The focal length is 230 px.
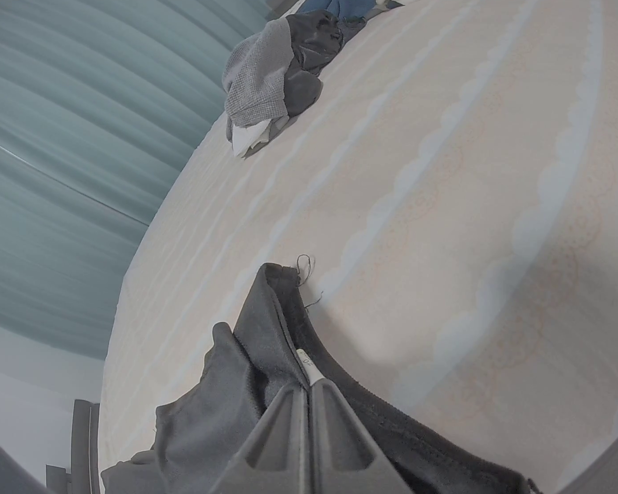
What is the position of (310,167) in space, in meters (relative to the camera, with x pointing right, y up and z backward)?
(0.002, 0.075, -0.212)

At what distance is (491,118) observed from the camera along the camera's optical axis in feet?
0.356

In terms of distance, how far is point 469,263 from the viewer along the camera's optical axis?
9.1 centimetres

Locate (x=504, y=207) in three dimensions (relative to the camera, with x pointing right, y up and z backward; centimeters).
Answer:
(9.2, 2.0, -8.9)

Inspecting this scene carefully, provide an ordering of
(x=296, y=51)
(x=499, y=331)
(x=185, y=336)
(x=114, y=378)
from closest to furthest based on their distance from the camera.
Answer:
1. (x=499, y=331)
2. (x=185, y=336)
3. (x=296, y=51)
4. (x=114, y=378)

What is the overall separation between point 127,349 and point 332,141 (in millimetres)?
657

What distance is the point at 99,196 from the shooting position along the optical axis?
1124 mm

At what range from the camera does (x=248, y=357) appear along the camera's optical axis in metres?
0.134

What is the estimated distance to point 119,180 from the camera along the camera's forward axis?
3.774ft

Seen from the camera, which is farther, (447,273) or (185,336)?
(185,336)

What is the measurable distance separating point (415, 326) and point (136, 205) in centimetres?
169.6

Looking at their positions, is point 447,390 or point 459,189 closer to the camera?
point 447,390

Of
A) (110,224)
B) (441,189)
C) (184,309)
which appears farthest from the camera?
(110,224)

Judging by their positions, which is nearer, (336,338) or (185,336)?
(336,338)

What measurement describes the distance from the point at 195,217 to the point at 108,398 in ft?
2.234

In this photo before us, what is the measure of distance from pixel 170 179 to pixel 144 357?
1311mm

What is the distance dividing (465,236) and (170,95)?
1.581 meters

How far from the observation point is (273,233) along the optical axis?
20.5 cm

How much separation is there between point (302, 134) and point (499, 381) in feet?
0.908

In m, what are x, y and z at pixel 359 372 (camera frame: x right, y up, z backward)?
(0.026, -0.062, -0.103)

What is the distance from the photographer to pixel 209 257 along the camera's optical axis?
28.3cm

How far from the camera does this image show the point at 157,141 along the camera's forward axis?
1.165m

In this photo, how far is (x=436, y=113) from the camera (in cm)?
13.9
